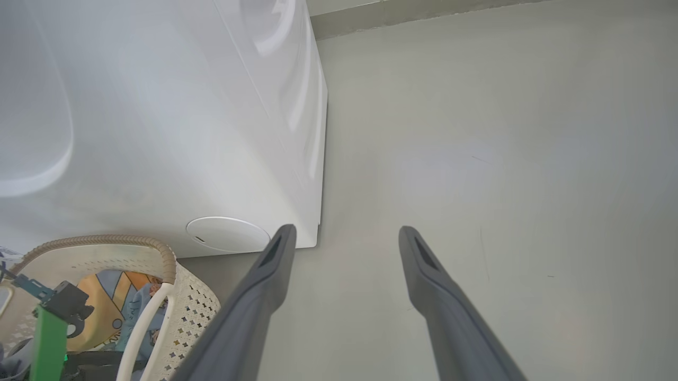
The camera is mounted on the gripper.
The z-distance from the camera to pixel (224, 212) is 284 millimeters.
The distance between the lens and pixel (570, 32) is 561 millimeters.
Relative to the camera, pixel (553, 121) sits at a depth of 428 millimeters.
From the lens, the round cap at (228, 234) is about 325 millimeters away.
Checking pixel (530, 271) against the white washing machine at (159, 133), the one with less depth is the white washing machine at (159, 133).
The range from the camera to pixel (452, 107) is 498 millimeters.
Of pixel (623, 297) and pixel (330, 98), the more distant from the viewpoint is pixel (330, 98).
